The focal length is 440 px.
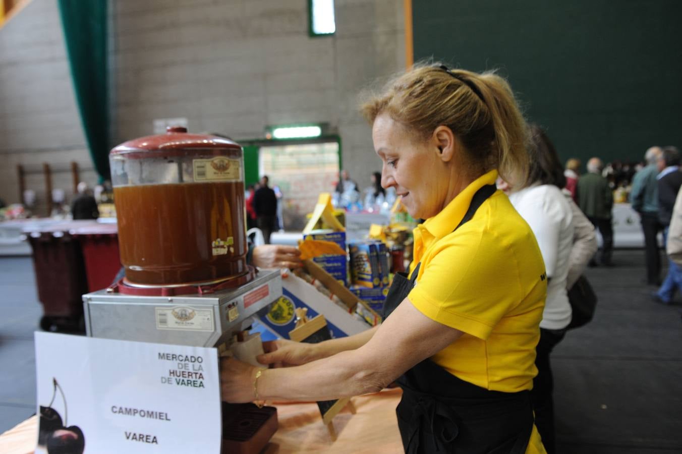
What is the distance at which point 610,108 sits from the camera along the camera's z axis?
10.5 meters

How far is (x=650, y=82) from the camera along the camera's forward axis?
405 inches

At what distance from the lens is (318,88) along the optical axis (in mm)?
12289

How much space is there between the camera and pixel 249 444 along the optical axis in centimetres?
126

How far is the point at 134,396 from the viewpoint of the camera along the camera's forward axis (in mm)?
1181

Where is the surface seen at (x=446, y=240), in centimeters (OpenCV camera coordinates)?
(24, 3, 100)

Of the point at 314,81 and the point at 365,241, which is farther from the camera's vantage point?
the point at 314,81

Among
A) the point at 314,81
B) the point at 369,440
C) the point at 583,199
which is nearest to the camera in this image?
the point at 369,440

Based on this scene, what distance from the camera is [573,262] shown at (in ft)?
8.14

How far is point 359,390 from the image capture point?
41.6 inches

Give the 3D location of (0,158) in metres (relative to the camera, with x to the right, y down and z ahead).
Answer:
(-10.95, -2.21, 14.23)

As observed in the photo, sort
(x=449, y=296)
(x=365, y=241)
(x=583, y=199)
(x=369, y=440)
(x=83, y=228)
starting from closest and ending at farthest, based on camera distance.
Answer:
(x=449, y=296), (x=369, y=440), (x=365, y=241), (x=83, y=228), (x=583, y=199)

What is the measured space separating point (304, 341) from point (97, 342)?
67cm

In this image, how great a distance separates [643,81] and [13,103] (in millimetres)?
17806

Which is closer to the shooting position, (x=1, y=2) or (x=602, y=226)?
(x=602, y=226)

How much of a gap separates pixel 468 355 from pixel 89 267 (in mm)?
5305

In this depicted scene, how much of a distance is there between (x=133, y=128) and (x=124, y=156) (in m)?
13.9

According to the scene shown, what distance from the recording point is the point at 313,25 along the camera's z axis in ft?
40.0

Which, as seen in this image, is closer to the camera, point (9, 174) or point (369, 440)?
point (369, 440)

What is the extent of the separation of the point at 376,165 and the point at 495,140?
11.0 m

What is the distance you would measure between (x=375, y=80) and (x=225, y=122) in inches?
486

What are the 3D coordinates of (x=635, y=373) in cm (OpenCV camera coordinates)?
(244, 122, 368)

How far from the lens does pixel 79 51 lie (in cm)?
1265
